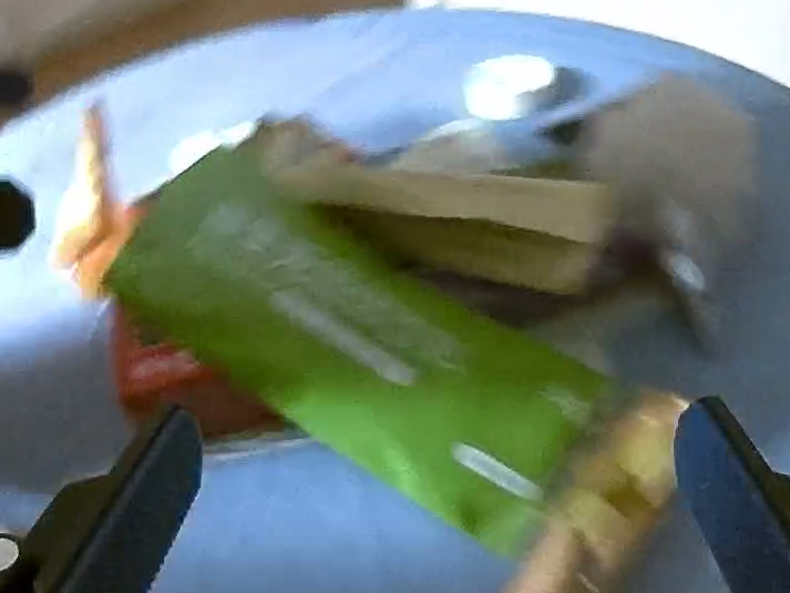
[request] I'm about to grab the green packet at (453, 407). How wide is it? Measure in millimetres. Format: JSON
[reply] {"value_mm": 53}
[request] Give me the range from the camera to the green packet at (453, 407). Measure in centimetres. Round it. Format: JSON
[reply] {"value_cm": 18}
